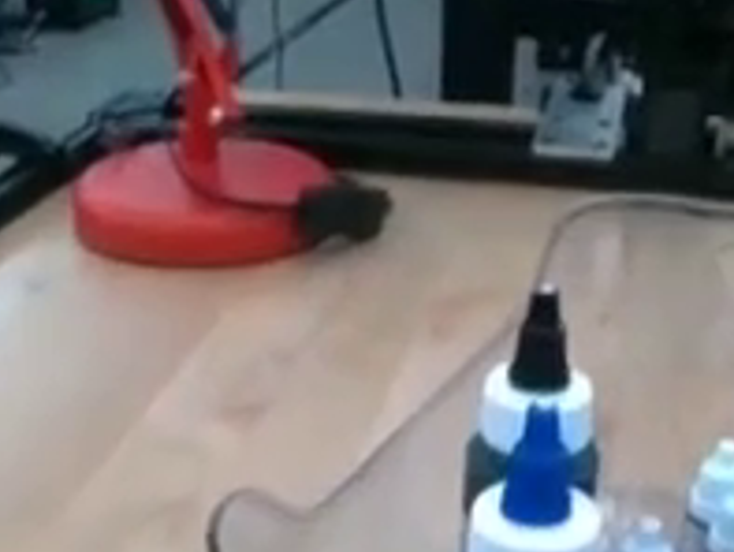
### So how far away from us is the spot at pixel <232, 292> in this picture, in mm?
~597 mm

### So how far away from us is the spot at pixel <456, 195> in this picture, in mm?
~728 mm

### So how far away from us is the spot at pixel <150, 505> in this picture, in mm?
~423 mm

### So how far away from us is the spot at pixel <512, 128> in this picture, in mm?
~796 mm

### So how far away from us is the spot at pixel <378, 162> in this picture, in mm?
~769 mm

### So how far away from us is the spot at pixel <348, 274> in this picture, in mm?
~617 mm

